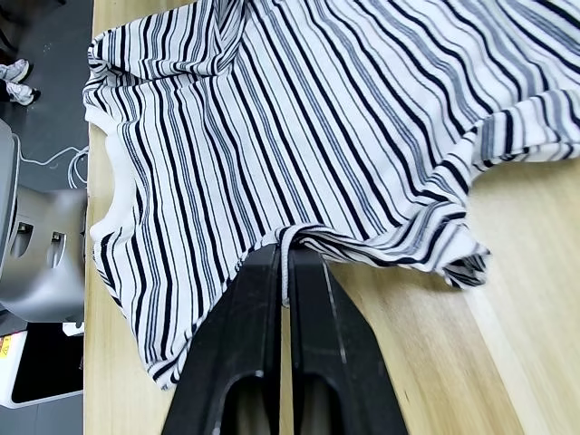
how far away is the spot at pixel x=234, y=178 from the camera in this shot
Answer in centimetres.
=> Close to 19.2 cm.
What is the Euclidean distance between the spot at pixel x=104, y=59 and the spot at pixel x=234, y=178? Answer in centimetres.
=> Best guess: 18.7 cm.
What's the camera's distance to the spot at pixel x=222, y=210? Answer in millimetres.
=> Somewhere near 187 mm.
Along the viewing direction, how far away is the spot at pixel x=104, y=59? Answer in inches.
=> It's 9.9 in away.
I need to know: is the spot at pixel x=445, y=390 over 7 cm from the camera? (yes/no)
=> Yes
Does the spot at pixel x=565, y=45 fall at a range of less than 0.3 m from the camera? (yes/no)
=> Yes
